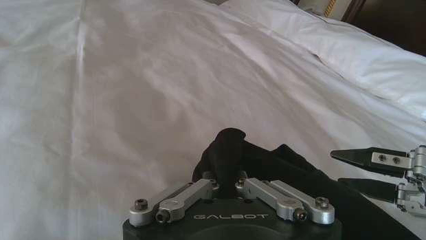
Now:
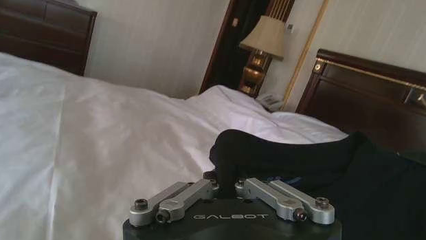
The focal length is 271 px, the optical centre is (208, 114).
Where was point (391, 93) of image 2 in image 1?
out of view
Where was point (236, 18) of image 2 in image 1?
out of view
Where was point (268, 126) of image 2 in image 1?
[314, 22]
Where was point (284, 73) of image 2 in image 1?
out of view
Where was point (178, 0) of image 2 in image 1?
out of view
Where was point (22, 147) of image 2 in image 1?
[43, 3]
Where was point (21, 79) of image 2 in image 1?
out of view
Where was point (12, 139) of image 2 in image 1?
out of view
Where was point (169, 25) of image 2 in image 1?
out of view
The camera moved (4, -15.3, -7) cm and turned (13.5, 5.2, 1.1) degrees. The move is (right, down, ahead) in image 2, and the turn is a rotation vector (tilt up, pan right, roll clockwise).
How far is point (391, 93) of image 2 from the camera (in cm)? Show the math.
Same point in image 1: out of view, so can't triangulate
Depth by eye ≈ 167.6 cm
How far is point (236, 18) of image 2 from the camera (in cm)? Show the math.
Same point in image 1: out of view, so can't triangulate
Depth by eye ≈ 346.1 cm
